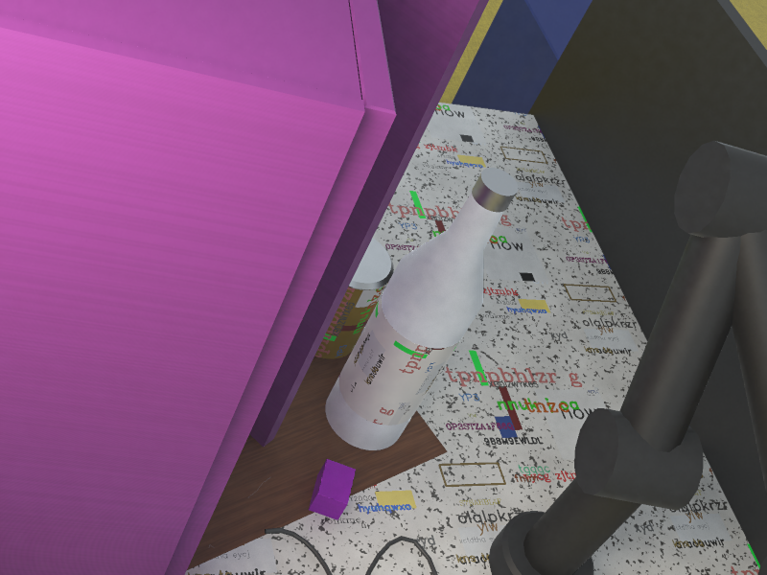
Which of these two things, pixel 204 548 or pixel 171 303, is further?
pixel 204 548

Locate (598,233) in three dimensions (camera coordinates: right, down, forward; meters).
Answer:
(0.263, -0.066, 1.300)

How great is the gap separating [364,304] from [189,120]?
55.5cm

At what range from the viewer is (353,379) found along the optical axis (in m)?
0.922

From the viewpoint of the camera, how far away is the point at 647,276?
47.71 inches

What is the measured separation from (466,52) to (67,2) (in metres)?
2.939

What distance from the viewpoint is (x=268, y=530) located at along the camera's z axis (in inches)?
34.12

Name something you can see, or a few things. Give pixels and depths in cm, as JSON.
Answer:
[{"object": "bottle", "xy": [418, 322], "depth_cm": 84.4}]

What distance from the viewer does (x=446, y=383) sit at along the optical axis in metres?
1.053

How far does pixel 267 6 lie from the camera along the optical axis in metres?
0.449

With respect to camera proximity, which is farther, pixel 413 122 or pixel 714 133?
pixel 714 133

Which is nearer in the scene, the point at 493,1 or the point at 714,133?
the point at 714,133

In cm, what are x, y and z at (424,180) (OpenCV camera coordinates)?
(4.8, -12.7, 126.2)

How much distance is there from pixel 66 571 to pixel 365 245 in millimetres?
294

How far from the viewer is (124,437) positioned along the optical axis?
1.862 ft

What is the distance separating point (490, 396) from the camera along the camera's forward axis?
1063mm

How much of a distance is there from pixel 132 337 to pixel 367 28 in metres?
0.183

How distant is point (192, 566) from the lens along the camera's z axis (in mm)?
826
